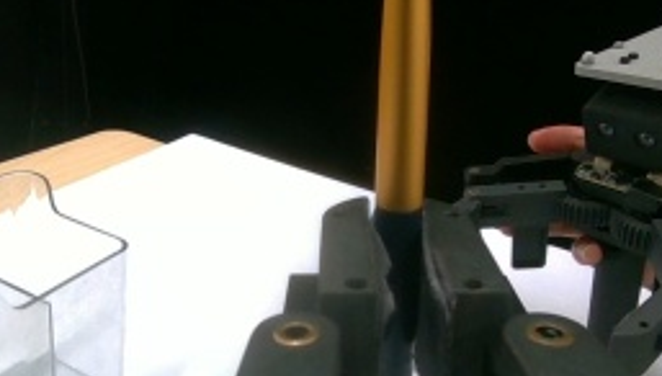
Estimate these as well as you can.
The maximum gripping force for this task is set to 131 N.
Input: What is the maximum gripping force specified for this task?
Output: 131 N.
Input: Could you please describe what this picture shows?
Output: A dark gripper holds an upright golden, rod-like object above a white surface, with a clear container on the left and another mechanical device with a person's fingers visible on the right.
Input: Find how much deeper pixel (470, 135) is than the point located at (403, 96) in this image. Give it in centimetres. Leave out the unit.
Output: 97
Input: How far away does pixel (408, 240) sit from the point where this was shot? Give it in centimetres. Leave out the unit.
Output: 9
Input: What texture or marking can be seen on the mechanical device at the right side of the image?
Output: It has rows of ridged, gear-like teeth.
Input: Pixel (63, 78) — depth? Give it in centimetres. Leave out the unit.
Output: 137
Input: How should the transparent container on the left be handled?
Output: Gently, without squeezing it hard.
